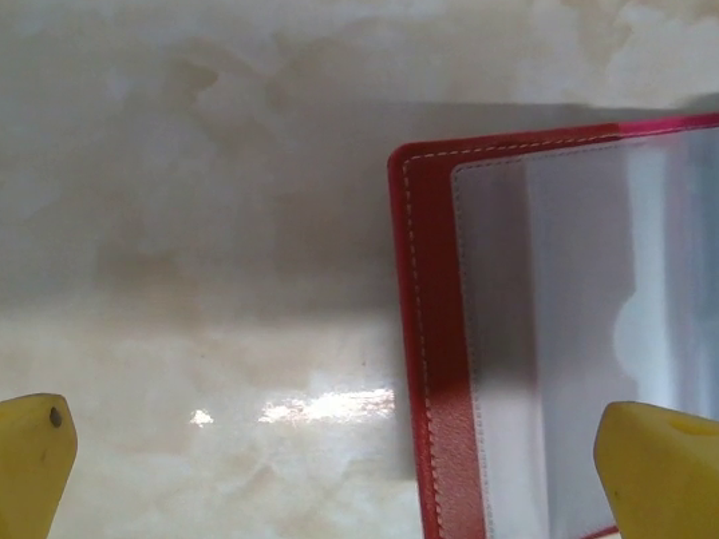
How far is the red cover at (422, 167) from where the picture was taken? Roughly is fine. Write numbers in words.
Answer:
thirteen centimetres
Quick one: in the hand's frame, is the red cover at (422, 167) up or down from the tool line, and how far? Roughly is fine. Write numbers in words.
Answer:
up three centimetres
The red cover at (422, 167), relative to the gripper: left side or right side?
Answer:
right
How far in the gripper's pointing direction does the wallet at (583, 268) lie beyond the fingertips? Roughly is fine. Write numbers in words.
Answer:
five centimetres
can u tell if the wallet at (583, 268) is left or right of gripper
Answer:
right
